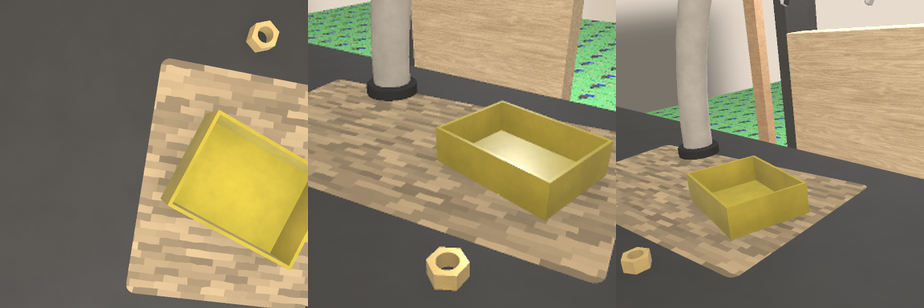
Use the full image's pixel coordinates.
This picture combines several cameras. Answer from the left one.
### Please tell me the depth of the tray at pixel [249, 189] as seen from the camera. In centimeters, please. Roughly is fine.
41 cm

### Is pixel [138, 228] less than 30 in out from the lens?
yes

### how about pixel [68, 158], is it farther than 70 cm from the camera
no

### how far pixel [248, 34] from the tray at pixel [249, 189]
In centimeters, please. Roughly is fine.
20 cm

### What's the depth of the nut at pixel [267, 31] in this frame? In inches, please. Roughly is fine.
16 in

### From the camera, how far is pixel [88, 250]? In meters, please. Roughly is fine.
0.39 m

